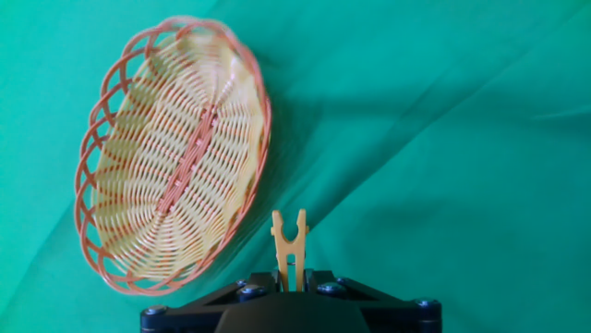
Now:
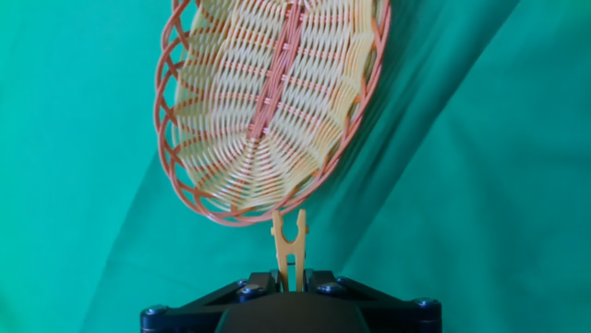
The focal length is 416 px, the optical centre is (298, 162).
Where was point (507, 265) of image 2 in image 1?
out of view
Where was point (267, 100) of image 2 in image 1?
[177, 182]
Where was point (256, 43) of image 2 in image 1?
[175, 131]
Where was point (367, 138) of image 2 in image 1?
[253, 236]
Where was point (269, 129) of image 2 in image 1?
[174, 207]
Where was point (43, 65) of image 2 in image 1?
[4, 95]
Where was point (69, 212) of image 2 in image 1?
[10, 227]
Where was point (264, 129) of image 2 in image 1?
[170, 207]
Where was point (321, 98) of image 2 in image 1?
[220, 194]
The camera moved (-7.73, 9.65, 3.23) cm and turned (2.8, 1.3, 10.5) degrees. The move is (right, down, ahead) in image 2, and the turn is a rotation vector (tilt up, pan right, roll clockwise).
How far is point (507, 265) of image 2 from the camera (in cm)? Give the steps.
Match in image 1: out of view, so can't triangulate
Depth by eye ≈ 27.2 cm
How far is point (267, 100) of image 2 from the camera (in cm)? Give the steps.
Match in image 1: (177, 182)
Lens distortion: small
Corrected for the turn = (177, 182) rotated by (-2.8, -1.3, -10.5) degrees = (174, 225)
Disparity in y = 225 - 100 = 125 px
Pixels from centre = 225 - 162 = 63 px
Depth = (focal length × move down - pixels from centre × move ahead) / disparity = (416 × 9.65 - 63 × 3.23) / 125 = (4014.4 - 203.49) / 125 = 3810.91 / 125 = 30.5 cm
